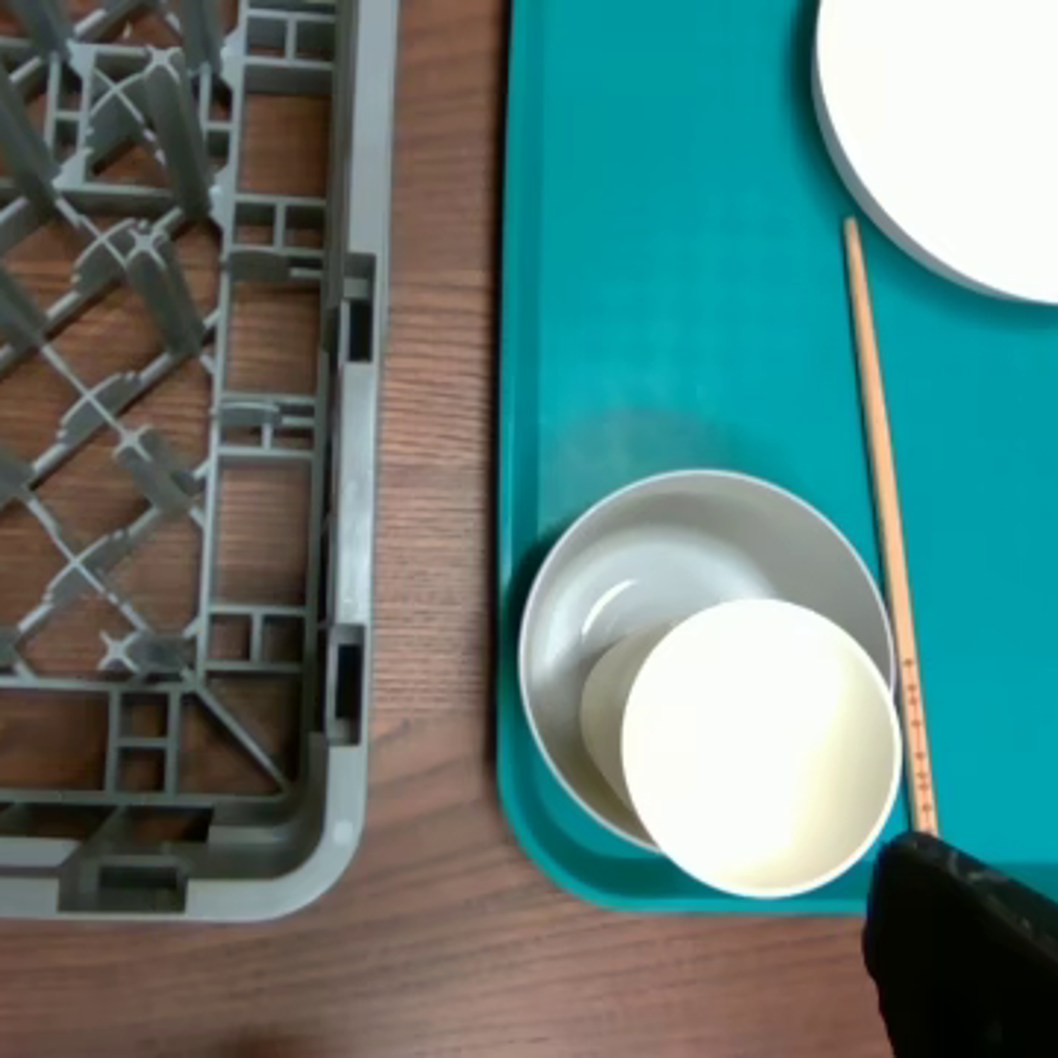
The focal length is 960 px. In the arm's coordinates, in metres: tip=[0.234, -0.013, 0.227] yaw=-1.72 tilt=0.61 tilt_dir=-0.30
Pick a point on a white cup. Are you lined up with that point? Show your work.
White cup: pixel (739, 718)
Where the gripper would land if lowered straight down: (350, 755)
Error right in the image ≈ 0.102 m
Error up in the image ≈ 0.008 m
Image right, in the arm's axes = (cos(yaw), sin(yaw)) = (cos(-1.72), sin(-1.72)) = (-0.149, -0.989)
Image up, in the arm's axes = (-sin(yaw), cos(yaw)) = (0.989, -0.149)
Move = error right * image right + error up * image up = 0.102 * (-0.149, -0.989) + 0.008 * (0.989, -0.149) = (-0.007, -0.102) m
New position = tip + move = (0.234, -0.013) + (-0.007, -0.102) = (0.227, -0.115) m
Distance to move = sqrt((-0.007)^2 + (-0.102)^2) = 0.102 m
Lined up (within 0.02 m)? 0.102 >= 0.02, so no
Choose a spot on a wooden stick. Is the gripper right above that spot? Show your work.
Wooden stick: pixel (856, 245)
Where the gripper would land if lowered straight down: (350, 755)
Error right in the image ≈ 0.194 m
Error up in the image ≈ 0.183 m
Image right, in the arm's axes = (cos(yaw), sin(yaw)) = (cos(-1.72), sin(-1.72)) = (-0.149, -0.989)
Image up, in the arm's axes = (-sin(yaw), cos(yaw)) = (0.989, -0.149)
Move = error right * image right + error up * image up = 0.194 * (-0.149, -0.989) + 0.183 * (0.989, -0.149) = (0.152, -0.219) m
New position = tip + move = (0.234, -0.013) + (0.152, -0.219) = (0.386, -0.232) m
Distance to move = sqrt(0.152^2 + (-0.219)^2) = 0.267 m
Lined up (within 0.02 m)? 0.267 >= 0.02, so no
